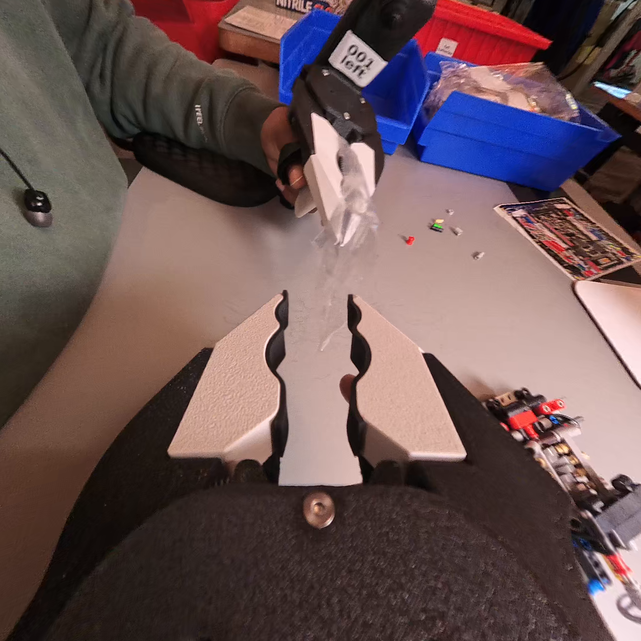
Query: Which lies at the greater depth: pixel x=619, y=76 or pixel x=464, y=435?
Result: Pixel x=619, y=76
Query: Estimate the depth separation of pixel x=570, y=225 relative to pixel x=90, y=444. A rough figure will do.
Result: 28 cm
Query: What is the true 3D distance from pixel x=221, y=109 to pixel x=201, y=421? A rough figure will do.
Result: 33 cm
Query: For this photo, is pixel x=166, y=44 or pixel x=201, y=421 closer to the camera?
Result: Pixel x=201, y=421
